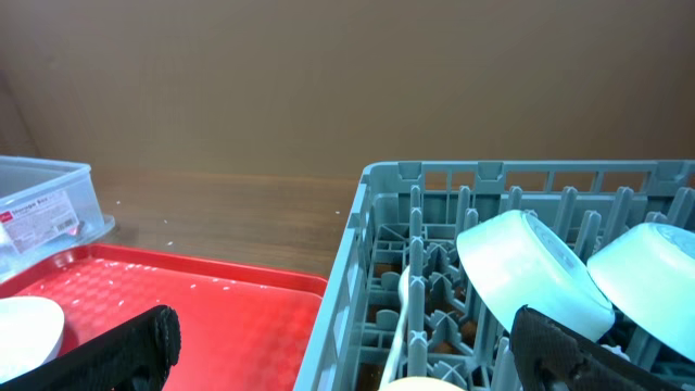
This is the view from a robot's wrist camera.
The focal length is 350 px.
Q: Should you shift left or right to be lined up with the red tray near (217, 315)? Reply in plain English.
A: Left, as far as I can tell.
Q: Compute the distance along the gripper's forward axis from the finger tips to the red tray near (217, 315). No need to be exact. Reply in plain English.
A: 20 cm forward.
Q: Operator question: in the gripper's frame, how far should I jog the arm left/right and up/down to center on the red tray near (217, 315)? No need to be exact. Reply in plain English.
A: It's 13 cm left and 19 cm down in the gripper's frame.
